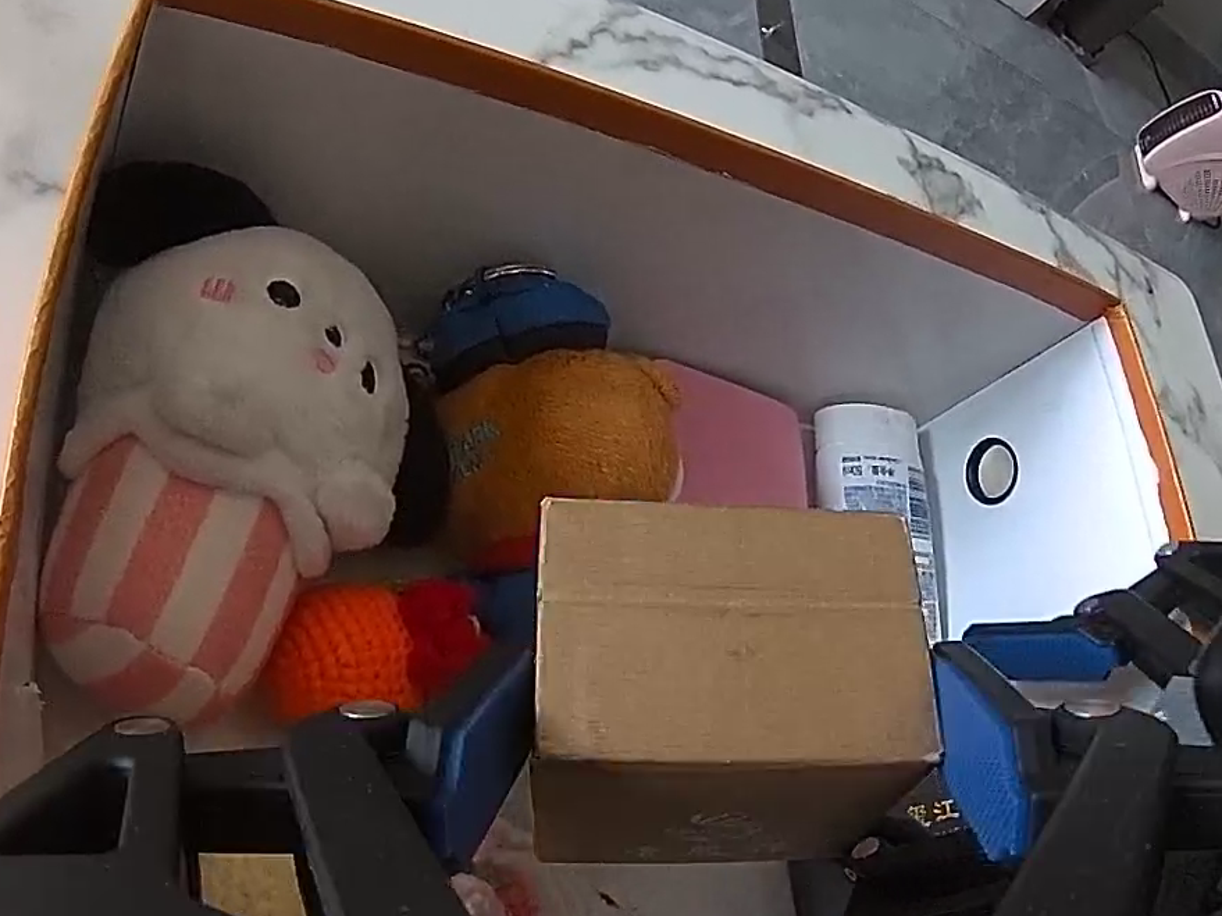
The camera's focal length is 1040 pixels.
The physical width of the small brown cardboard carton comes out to 5 centimetres.
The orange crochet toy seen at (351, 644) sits 21 centimetres from the camera.
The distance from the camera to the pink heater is 173 centimetres.
